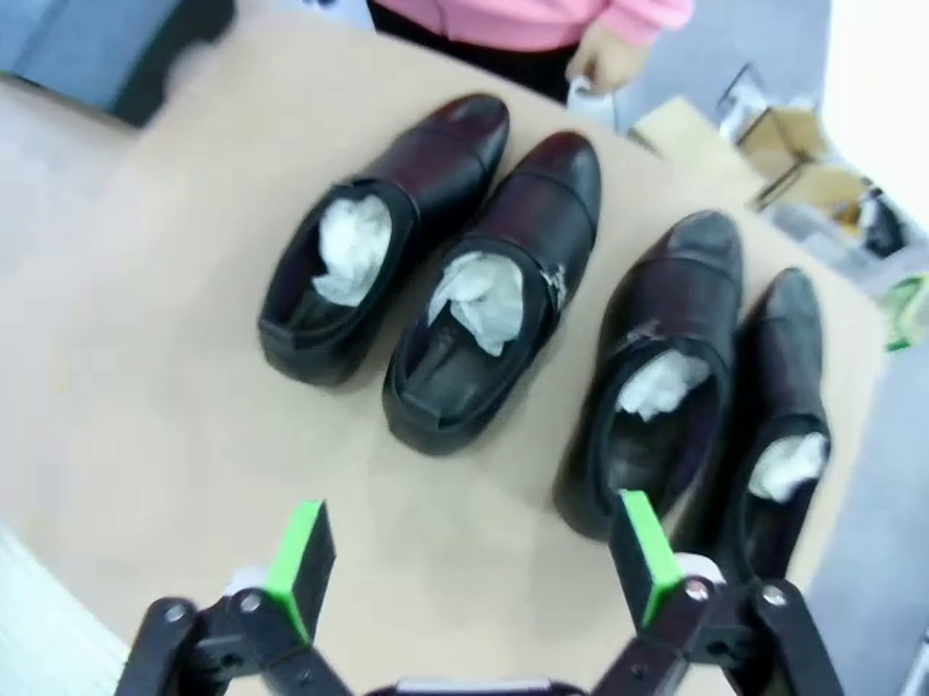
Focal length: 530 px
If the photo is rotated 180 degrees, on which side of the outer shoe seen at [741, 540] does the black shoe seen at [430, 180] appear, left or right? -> Right
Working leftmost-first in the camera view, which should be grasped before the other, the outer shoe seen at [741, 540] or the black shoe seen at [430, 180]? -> The black shoe
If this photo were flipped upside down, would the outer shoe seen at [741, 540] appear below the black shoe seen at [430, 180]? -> No
